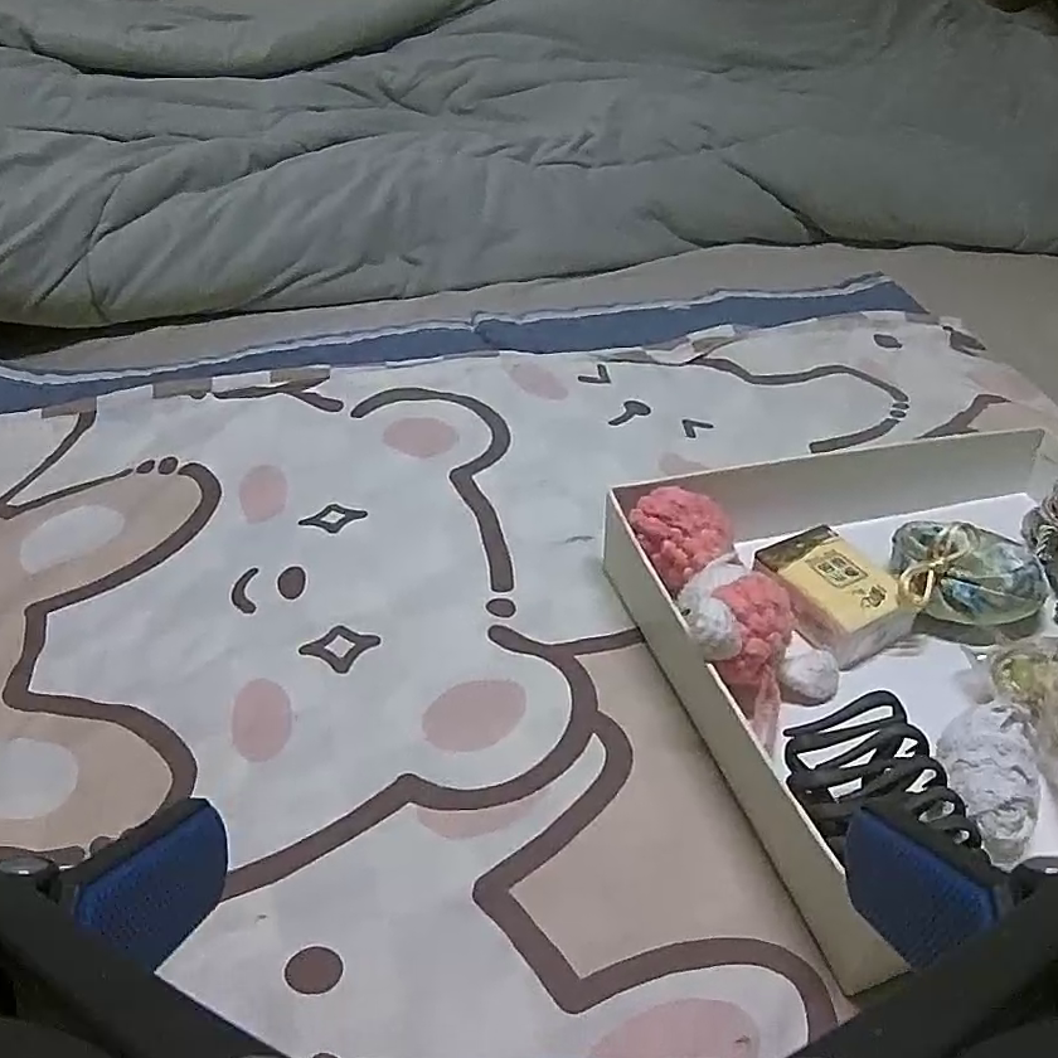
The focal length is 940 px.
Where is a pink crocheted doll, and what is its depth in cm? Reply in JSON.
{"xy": [737, 611], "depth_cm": 39.7}
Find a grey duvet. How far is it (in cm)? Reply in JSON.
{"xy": [30, 155], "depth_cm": 65.2}
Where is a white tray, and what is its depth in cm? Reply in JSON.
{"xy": [981, 480], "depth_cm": 55.0}
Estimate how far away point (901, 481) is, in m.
0.532
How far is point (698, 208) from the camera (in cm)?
85.7
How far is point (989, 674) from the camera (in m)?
0.435
